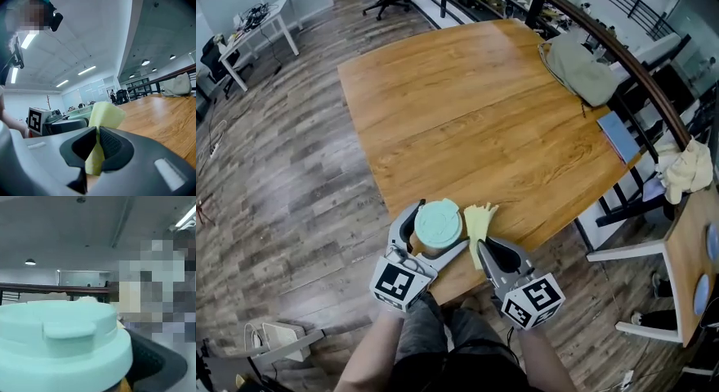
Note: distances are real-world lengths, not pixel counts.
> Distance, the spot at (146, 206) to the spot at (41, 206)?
Around 294 cm, point to point.
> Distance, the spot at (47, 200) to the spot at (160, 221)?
Around 355 cm, point to point.
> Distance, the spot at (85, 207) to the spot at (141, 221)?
Around 192 cm, point to point.
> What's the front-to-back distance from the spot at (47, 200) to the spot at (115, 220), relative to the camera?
119 cm farther.
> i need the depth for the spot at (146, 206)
The spot at (146, 206) sits about 326 cm away.
